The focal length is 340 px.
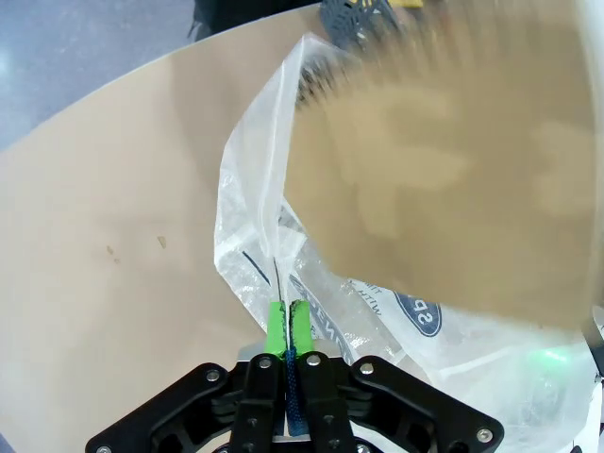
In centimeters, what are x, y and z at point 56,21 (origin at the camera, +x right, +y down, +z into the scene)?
(-112.5, -96.4, 105.5)

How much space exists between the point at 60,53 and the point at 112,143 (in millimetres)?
1303

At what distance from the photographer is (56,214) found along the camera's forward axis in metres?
0.312

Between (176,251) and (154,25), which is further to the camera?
(154,25)

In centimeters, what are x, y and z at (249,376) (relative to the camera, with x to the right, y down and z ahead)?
(-1.6, 4.4, 9.6)

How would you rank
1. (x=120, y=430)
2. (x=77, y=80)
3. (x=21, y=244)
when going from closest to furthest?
1. (x=120, y=430)
2. (x=21, y=244)
3. (x=77, y=80)

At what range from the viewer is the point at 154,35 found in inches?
46.08

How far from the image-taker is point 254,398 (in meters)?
0.086

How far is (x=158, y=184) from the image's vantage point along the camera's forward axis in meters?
0.342

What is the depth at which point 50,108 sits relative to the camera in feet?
3.520

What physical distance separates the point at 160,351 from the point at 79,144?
0.814 ft

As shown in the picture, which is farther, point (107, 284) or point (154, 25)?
point (154, 25)

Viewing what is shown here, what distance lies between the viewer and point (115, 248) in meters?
0.330

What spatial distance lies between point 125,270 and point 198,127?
0.174 metres

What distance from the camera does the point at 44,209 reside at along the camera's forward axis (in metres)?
0.308

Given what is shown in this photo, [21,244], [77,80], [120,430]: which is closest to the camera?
[120,430]

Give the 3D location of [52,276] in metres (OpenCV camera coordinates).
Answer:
(-0.279, 0.050, 0.310)

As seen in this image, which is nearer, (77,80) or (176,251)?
(176,251)

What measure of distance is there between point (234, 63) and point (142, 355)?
13.69 inches

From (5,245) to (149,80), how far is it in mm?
260

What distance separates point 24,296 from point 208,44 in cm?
36.8

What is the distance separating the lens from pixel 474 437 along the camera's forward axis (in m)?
0.068

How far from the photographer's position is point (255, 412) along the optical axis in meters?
0.080
